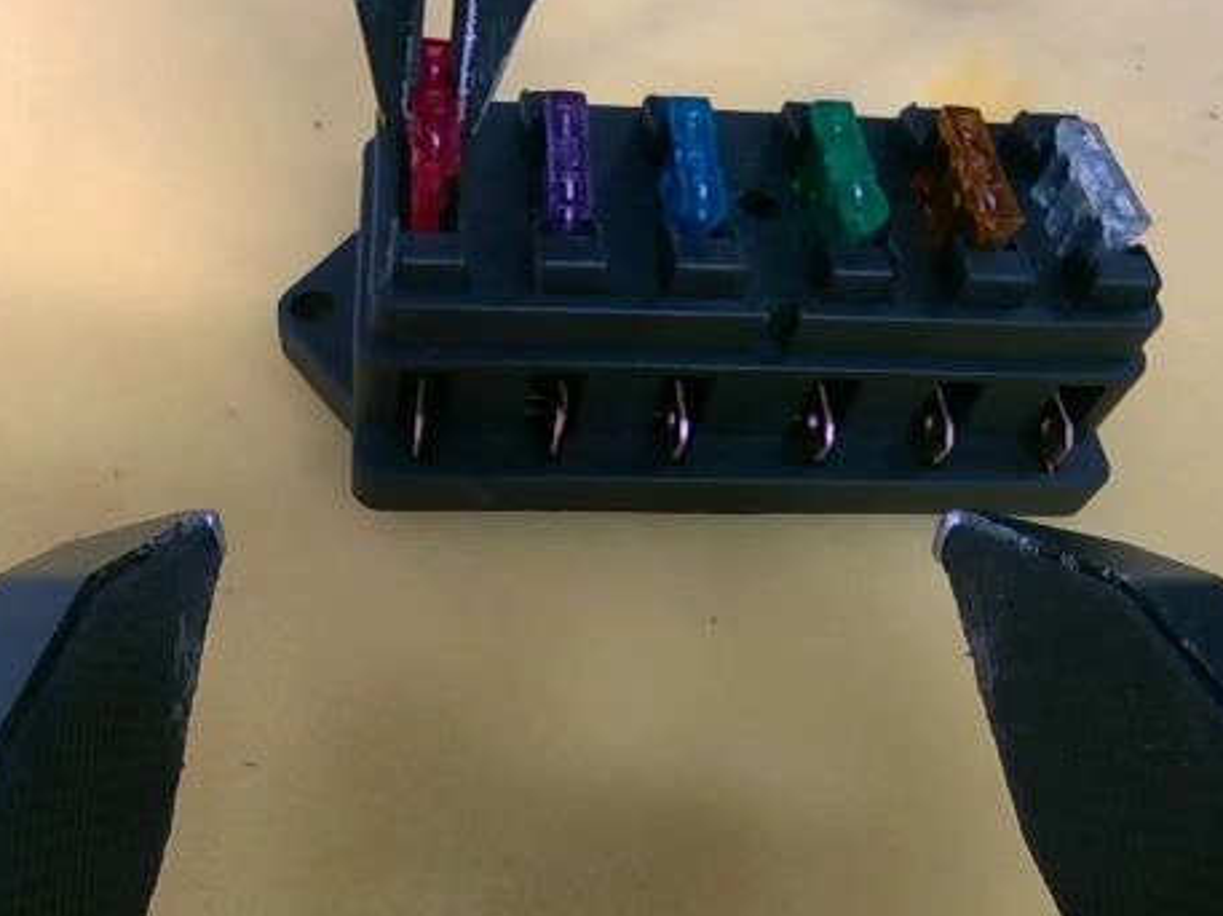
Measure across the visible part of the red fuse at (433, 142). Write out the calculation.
True size ≈ 2.2 cm
Opposite edges: (433, 38), (433, 229)
Size in pixels = 229 - 38 = 191 px
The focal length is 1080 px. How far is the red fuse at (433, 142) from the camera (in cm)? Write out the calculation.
Depth = focal length · true size / size in pixels = 1080 · 2.2 / 191 = 12.4 cm
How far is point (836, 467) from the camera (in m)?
0.143
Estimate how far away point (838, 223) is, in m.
0.132
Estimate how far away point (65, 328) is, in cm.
15.5
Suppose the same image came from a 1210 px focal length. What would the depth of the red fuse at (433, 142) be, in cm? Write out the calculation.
Depth = focal length · true size / size in pixels = 1210 · 2.2 / 191 = 13.9 cm
